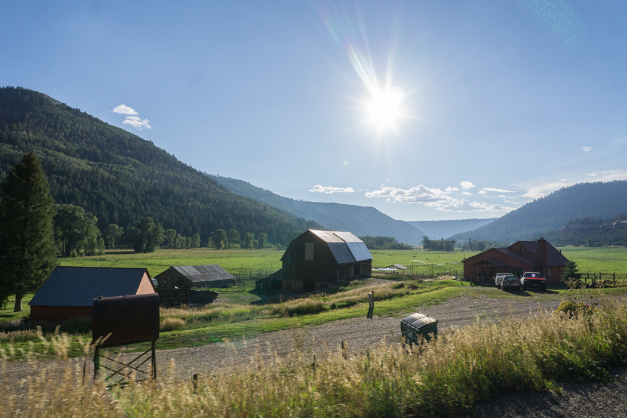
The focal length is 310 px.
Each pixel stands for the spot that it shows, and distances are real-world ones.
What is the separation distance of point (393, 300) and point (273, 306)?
31.0 ft

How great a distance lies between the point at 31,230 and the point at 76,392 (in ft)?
99.3

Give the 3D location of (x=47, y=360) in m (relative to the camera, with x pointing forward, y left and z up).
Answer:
(12.45, 10.58, -6.02)

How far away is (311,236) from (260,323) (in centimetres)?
2581

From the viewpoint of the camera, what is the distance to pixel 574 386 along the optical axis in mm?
5180

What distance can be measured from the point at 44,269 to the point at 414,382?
32.9m

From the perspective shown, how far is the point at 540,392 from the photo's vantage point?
5.03 metres

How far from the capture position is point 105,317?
7.48 meters

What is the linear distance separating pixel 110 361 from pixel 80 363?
52.6 inches

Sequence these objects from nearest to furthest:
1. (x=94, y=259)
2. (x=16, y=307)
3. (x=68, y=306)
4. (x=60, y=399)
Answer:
(x=60, y=399) < (x=68, y=306) < (x=16, y=307) < (x=94, y=259)

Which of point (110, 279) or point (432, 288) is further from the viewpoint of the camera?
point (432, 288)

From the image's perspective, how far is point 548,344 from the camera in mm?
6039

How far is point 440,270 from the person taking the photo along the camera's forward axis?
6556 cm

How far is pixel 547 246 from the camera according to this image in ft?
135

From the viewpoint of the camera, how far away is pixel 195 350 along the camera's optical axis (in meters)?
13.3

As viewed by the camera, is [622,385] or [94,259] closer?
[622,385]

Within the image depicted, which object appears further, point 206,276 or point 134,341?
point 206,276

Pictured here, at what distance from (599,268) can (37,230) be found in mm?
97279

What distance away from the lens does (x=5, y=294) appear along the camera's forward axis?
81.9 ft

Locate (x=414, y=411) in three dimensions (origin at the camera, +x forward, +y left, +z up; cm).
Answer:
(441, -143, -285)

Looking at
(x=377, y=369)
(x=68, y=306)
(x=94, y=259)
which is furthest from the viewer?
(x=94, y=259)

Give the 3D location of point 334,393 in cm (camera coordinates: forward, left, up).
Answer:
(452, -30, -266)

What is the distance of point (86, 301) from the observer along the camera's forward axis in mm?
21875
